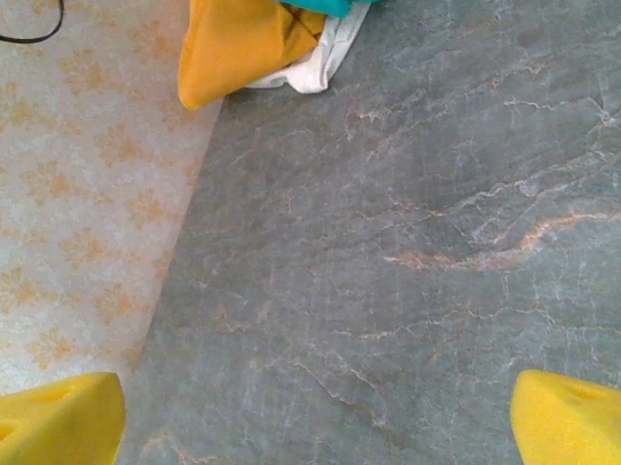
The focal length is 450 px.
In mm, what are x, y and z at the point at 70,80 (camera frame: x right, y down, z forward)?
(-289, -183, 535)

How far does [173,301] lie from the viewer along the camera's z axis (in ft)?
1.82

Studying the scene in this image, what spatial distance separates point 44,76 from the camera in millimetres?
520

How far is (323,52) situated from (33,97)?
35.9 centimetres

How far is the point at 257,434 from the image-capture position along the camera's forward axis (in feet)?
1.20

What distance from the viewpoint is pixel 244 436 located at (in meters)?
0.38

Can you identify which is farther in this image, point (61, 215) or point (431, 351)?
point (61, 215)

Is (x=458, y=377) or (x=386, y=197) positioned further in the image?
(x=386, y=197)

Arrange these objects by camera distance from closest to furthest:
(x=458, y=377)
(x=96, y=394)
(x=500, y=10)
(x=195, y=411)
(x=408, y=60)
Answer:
1. (x=96, y=394)
2. (x=458, y=377)
3. (x=500, y=10)
4. (x=408, y=60)
5. (x=195, y=411)

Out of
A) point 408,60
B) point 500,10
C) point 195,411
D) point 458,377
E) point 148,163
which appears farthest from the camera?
point 148,163

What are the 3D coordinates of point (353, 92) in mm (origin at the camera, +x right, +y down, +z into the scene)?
(36, -117, 369)

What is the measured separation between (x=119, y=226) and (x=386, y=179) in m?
0.42

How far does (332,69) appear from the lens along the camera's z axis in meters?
0.39

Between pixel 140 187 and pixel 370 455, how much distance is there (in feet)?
1.54

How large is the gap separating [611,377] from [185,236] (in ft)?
1.59

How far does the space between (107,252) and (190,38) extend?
0.978 feet

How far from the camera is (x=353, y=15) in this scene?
38.0 cm

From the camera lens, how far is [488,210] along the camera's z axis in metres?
0.25

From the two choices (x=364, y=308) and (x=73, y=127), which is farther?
(x=73, y=127)

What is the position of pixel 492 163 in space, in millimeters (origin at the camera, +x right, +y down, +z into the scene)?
(104, -40, 254)

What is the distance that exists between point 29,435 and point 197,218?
1.641 feet

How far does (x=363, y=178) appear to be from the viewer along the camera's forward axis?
1.100ft

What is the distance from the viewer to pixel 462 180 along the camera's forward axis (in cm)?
26.7
